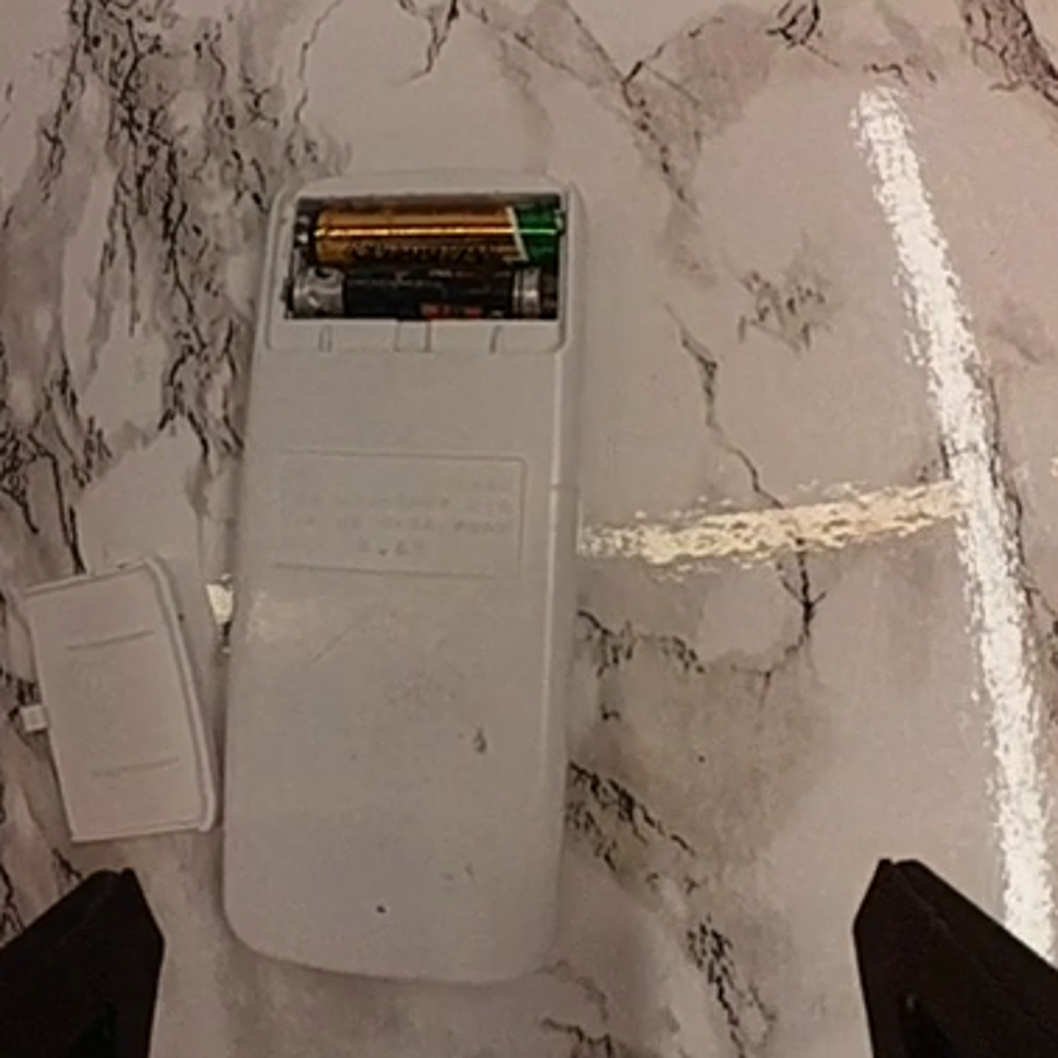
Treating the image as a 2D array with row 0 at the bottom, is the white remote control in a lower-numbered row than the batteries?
yes
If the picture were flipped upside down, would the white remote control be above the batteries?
yes
